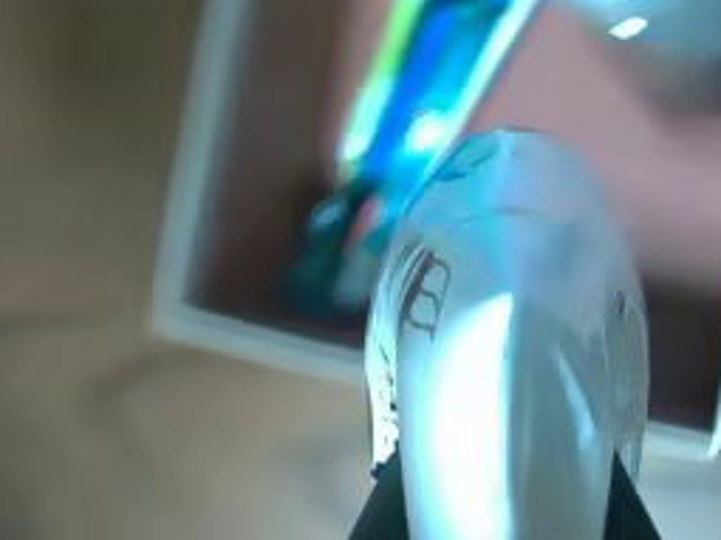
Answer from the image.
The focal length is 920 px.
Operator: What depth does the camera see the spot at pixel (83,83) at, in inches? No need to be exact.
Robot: Roughly 18 in from the viewpoint.
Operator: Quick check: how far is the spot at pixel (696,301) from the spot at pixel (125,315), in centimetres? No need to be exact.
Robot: About 26 cm, straight-line.
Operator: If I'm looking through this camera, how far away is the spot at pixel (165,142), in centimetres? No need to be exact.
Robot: 44 cm from the camera.
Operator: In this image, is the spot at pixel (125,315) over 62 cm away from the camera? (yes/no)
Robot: no
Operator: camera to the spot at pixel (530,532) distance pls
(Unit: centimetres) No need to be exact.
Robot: Looks like 6 cm.
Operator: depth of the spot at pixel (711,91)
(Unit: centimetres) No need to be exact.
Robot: 31 cm from the camera.
